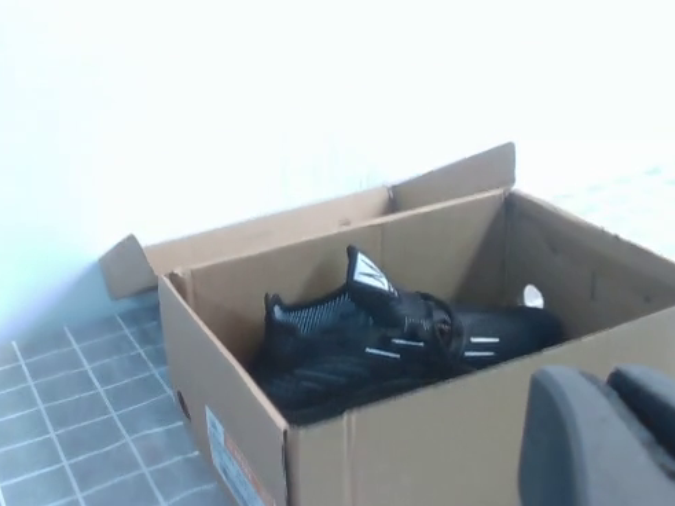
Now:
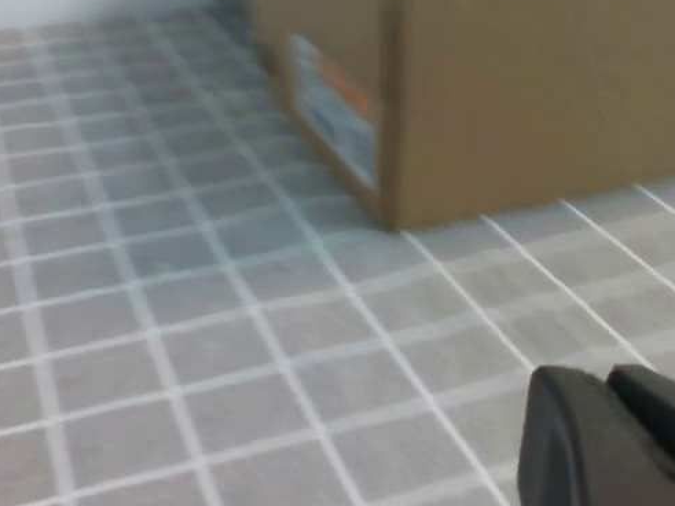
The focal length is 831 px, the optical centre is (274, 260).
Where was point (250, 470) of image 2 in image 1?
out of view
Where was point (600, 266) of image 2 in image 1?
out of view
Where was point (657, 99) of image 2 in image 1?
[517, 454]
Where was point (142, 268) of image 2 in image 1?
out of view
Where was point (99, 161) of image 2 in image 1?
out of view
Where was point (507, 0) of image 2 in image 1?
[374, 421]
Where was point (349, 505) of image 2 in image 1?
out of view
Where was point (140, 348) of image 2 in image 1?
out of view
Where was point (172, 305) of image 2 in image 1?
out of view
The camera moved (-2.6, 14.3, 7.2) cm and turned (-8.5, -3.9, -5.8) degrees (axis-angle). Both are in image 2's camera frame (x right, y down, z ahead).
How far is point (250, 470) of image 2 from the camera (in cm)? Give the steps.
Same point in image 1: out of view, so can't triangulate
Depth ≈ 30.7 cm
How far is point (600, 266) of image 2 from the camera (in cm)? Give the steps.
Same point in image 1: out of view, so can't triangulate
Depth ≈ 40.7 cm
